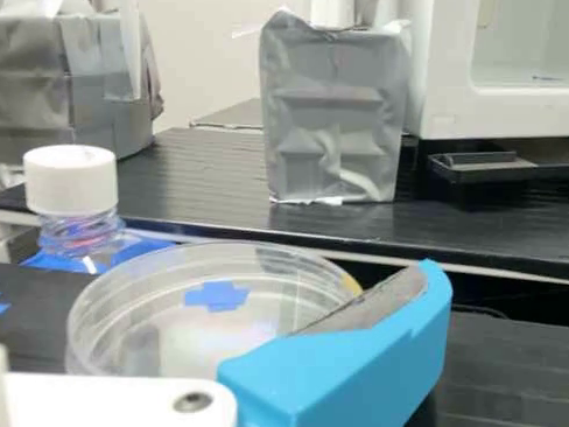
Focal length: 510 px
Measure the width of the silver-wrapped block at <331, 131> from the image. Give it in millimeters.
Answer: Close to 92 mm.
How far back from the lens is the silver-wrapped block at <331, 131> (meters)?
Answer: Depth: 0.333 m.
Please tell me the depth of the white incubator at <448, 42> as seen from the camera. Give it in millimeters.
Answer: 334 mm from the camera.
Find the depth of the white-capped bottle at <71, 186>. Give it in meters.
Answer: It's roughly 0.245 m from the lens.
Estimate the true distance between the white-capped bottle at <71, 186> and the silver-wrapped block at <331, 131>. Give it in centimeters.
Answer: 15.4 cm
